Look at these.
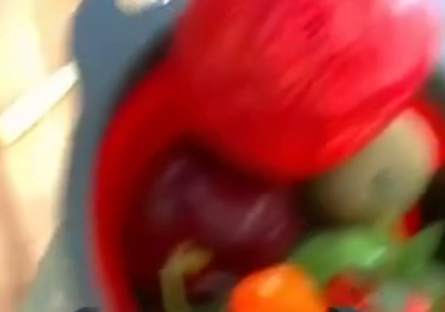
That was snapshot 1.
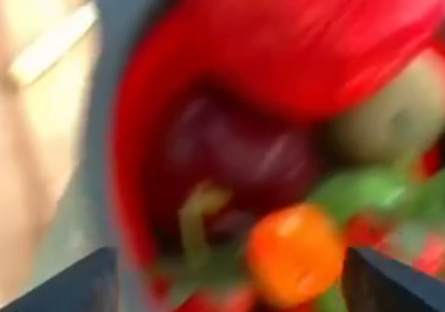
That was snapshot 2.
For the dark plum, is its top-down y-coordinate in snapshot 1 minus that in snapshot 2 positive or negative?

Positive

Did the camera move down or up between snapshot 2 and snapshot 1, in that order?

Up

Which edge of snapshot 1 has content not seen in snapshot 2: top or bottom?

Top

